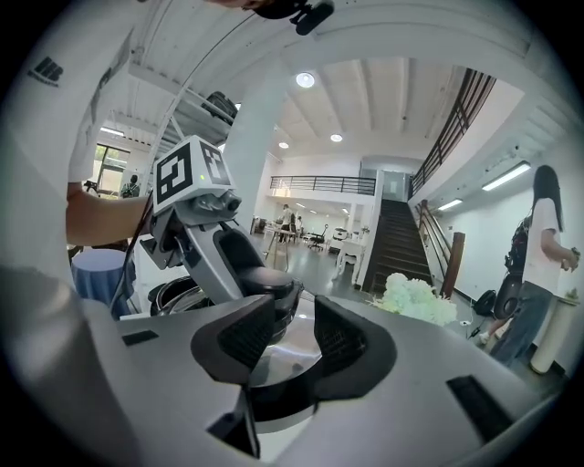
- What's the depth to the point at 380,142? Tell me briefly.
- The point at 380,142 is at a depth of 5.218 m.
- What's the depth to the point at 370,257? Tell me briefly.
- The point at 370,257 is at a depth of 2.109 m.
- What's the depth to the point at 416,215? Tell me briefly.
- The point at 416,215 is at a depth of 3.670 m.
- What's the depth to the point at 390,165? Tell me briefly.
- The point at 390,165 is at a depth of 5.340 m.
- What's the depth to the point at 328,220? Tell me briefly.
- The point at 328,220 is at a depth of 6.247 m.
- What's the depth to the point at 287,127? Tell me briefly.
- The point at 287,127 is at a depth of 6.234 m.
